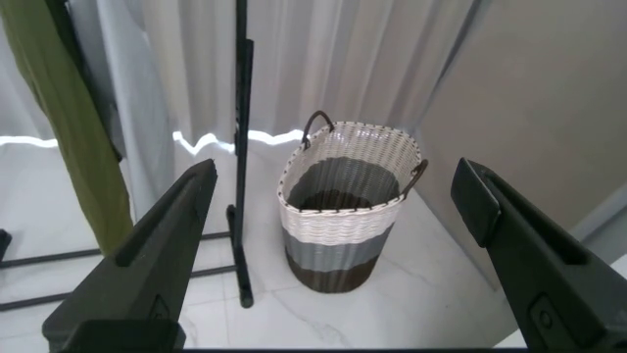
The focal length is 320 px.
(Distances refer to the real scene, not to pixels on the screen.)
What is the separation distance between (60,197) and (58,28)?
0.992m

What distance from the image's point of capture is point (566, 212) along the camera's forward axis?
0.956 metres

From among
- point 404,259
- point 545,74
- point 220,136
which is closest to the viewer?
point 545,74

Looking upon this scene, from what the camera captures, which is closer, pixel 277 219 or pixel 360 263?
pixel 360 263

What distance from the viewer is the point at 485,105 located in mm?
1217

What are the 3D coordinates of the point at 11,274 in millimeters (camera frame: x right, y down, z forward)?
(-893, 296, 916)

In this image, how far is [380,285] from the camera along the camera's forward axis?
111.1 cm

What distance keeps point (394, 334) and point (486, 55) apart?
1082 millimetres

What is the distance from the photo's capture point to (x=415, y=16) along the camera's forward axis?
1.345 m

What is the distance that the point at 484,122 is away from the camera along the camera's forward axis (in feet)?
4.000

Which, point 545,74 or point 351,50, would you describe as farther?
point 351,50

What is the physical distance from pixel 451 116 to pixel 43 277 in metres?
1.587

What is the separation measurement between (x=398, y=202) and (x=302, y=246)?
279 millimetres

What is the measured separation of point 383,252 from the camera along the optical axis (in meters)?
1.222

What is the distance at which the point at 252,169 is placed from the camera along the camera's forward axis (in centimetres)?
144.6

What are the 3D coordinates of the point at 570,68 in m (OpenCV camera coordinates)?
(0.785, -0.323, 0.946)

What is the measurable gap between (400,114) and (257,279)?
1.167m

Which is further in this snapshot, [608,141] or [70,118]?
[608,141]

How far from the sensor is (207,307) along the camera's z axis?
0.952 m

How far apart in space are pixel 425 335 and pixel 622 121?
2.719 ft

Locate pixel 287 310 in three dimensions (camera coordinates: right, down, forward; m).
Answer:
(-0.079, 0.426, 0.987)

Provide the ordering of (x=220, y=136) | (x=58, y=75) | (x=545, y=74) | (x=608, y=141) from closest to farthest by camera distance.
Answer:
(x=58, y=75) → (x=608, y=141) → (x=545, y=74) → (x=220, y=136)

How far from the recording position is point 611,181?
33.73 inches
